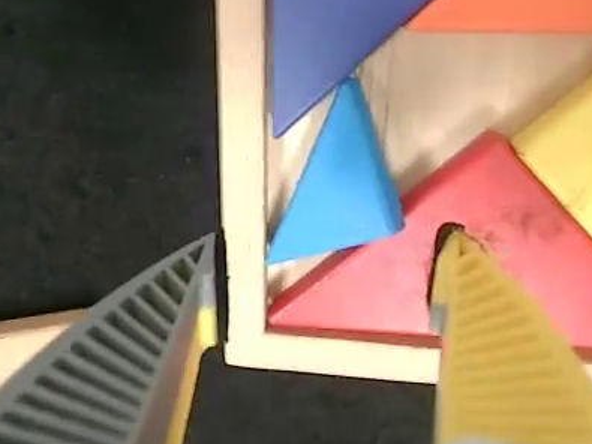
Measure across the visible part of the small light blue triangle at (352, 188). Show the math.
Actual size ≈ 2.4 cm
Edge pixels: (304, 168), (400, 209)
Size in the image = √((400 − 304)² + (209 − 168)²) = 104 px
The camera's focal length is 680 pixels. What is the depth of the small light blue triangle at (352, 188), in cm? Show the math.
Distance from the camera = focal length × actual size ÷ size in the image = 680 × 2.4 ÷ 104 = 15.7 cm
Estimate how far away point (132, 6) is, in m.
0.151
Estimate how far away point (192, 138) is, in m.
0.160
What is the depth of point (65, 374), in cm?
9.3
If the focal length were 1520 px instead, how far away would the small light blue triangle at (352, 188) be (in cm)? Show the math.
Distance from the camera = focal length × actual size ÷ size in the image = 1520 × 2.4 ÷ 104 = 35.1 cm
